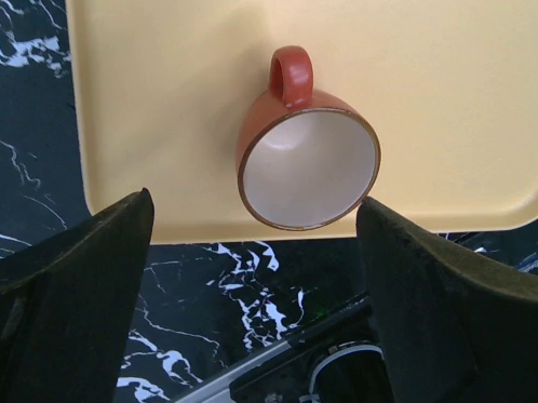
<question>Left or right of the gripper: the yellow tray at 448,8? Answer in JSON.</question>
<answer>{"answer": "right"}</answer>
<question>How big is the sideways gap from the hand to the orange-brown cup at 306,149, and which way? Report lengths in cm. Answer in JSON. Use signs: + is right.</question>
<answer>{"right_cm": 2.7}</answer>
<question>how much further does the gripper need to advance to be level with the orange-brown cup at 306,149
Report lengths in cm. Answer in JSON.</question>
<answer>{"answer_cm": 5.9}</answer>
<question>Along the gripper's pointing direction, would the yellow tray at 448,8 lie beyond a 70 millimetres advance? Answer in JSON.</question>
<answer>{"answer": true}</answer>
